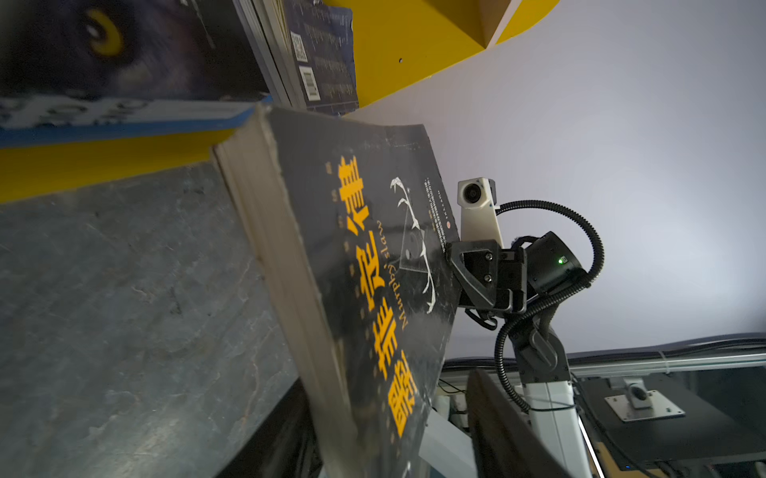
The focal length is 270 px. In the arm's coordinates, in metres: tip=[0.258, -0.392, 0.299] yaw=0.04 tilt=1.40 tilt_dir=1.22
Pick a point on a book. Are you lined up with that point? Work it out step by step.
Book: pixel (336, 188)
Going straight down, the gripper lands: left of the picture
Offset right in the picture ≈ -0.047 m, ignoring height (the point only appears right of the landing spot because of the viewpoint)
Offset up in the picture ≈ 0.048 m
Picture right, in the arm's axes = (cos(yaw), sin(yaw)) = (cos(0.04), sin(0.04)) = (0.999, 0.040)
Picture up, in the arm's axes = (-sin(yaw), cos(yaw)) = (-0.040, 0.999)
Move = offset right * picture right + offset up * picture up = -0.047 * (0.999, 0.040) + 0.048 * (-0.040, 0.999) = (-0.049, 0.046) m
Goal = tip + move = (0.258, -0.392) + (-0.049, 0.046) = (0.209, -0.346) m
Distance to move = sqrt((-0.049)^2 + 0.046^2) = 0.067 m
Lined up (within 0.02 m)? 0.067 >= 0.02, so no
